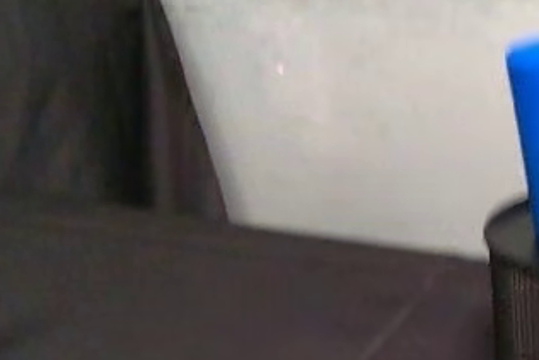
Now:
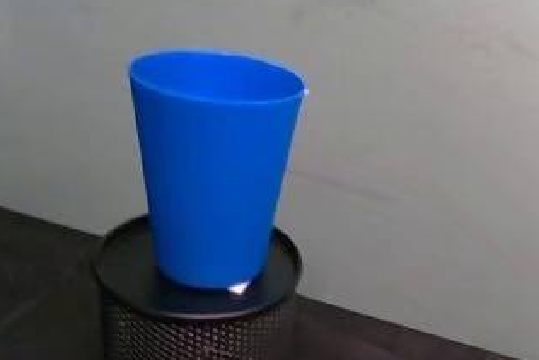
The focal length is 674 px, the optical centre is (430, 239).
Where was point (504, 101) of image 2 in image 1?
out of view
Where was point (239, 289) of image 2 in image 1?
out of view
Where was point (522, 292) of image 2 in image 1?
out of view
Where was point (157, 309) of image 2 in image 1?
out of view
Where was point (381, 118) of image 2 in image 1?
out of view
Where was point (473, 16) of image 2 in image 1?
out of view
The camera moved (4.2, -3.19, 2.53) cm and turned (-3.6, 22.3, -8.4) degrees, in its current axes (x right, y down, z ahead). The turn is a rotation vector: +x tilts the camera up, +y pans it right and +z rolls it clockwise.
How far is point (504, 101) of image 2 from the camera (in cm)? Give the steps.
Same point in image 1: out of view, so can't triangulate
Depth by eye ≈ 62.1 cm
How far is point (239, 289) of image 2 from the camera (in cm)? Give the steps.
Same point in image 1: out of view, so can't triangulate
Depth by eye ≈ 27.3 cm
